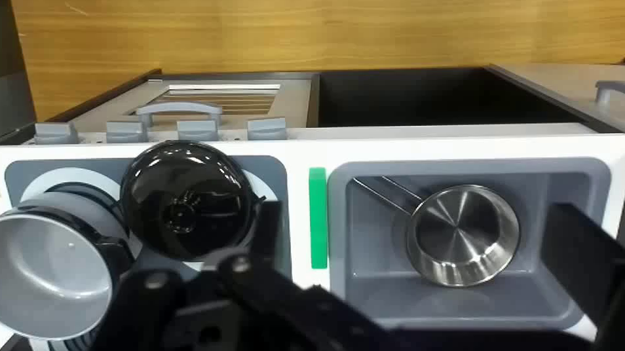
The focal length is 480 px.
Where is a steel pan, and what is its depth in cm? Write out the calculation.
Pixel: (464, 236)
Endpoints: (430, 281), (438, 191)
Size in the image = sqrt((438 - 430)**2 + (281 - 191)**2) = 90 px
Actual size ~ 10.1 cm
Depth = focal length * actual size / size in the image = 480 * 10.1 / 90 = 53.9 cm
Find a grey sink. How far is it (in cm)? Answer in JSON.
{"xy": [595, 174], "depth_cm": 43.4}
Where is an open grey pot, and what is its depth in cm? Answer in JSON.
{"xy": [42, 279], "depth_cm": 47.2}
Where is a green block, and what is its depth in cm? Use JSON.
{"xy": [318, 218], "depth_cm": 44.9}
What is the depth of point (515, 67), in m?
0.81
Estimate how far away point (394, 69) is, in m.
0.86
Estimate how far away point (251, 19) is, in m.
0.89
